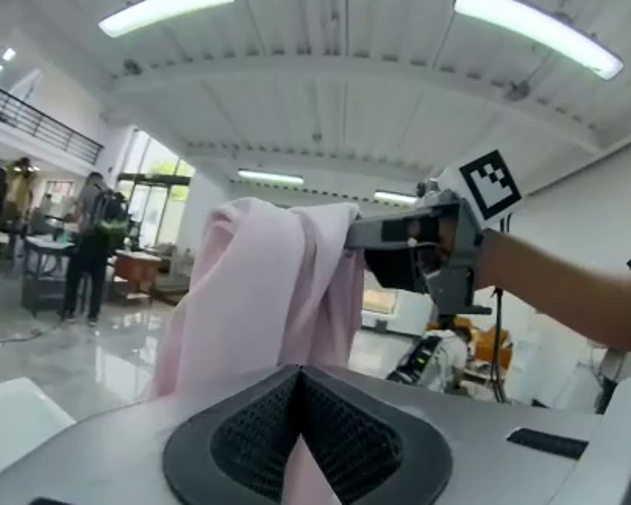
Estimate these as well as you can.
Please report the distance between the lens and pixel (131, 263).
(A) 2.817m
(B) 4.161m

A

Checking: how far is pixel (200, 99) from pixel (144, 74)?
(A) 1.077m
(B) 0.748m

B

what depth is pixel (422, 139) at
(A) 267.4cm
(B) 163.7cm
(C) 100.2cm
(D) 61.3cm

A

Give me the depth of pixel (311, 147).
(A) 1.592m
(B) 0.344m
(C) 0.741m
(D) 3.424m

D

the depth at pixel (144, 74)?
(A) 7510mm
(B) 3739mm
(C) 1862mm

C

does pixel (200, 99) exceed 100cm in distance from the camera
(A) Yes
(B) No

A

